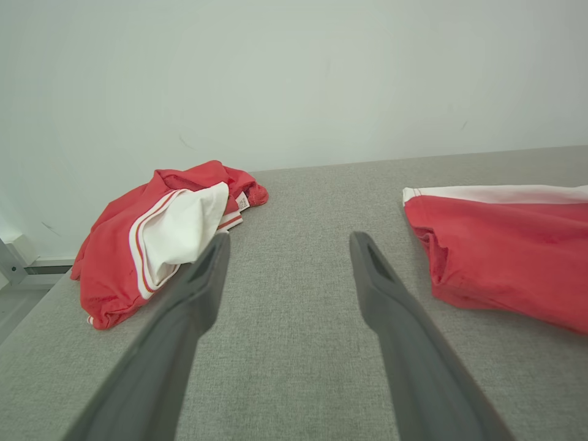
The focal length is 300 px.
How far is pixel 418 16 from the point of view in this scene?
52.3cm

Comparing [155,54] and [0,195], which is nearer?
[155,54]

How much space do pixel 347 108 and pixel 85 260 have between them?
52.1 cm

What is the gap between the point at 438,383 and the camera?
0.062m

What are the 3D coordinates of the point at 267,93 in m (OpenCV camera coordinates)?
(-0.051, -0.250, 0.596)

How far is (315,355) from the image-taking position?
20.3 cm

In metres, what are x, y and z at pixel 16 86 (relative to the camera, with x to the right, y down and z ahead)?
(-0.594, -0.290, 0.608)

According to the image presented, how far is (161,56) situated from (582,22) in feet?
2.495

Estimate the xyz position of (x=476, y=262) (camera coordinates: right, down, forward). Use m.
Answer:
(0.127, 0.029, 0.208)

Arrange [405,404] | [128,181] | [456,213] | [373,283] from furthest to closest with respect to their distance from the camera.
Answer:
[128,181]
[456,213]
[373,283]
[405,404]

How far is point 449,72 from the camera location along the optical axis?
0.562 meters

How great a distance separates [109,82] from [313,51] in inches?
16.34

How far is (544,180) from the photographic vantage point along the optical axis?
0.349 m

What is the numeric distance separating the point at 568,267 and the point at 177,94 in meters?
0.653

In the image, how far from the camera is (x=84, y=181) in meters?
0.711

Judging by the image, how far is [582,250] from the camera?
224 millimetres

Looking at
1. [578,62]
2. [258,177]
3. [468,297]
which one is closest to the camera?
[468,297]

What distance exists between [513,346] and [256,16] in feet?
1.973

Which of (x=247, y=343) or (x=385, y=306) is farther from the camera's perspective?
(x=247, y=343)

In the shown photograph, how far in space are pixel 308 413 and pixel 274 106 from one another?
55.6 centimetres

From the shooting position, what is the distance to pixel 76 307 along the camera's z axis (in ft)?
0.912

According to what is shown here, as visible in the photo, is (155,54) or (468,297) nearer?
(468,297)

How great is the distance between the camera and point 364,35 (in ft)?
1.775
